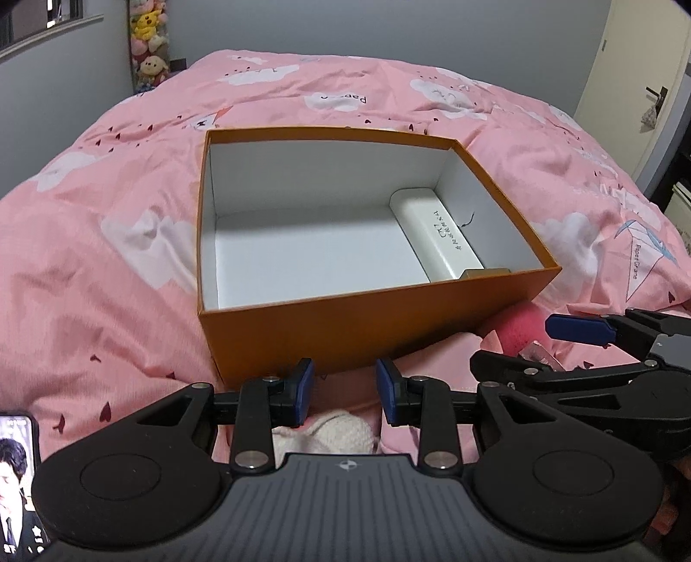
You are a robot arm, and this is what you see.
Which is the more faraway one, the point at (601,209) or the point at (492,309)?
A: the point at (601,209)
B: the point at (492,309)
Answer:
A: the point at (601,209)
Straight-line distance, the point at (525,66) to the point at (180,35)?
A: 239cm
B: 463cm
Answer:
A: 239cm
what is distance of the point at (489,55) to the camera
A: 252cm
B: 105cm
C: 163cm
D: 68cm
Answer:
C: 163cm
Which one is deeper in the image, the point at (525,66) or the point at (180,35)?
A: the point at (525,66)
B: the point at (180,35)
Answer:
A: the point at (525,66)
